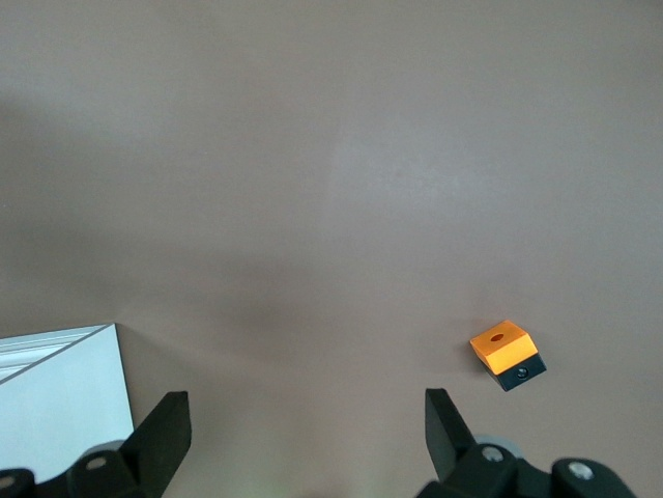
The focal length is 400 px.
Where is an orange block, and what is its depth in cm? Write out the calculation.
Location: (502, 347)
Opposite edges: (481, 359), (527, 333)
Apparent size = √((527 - 481)² + (359 - 333)²) = 53 px
Actual size ≈ 7.7 cm
Distance from the camera = focal length · actual size / apparent size = 400 · 7.7 / 53 = 58.1 cm
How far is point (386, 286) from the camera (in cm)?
65.2
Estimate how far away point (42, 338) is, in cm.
62.1
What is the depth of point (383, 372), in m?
0.670
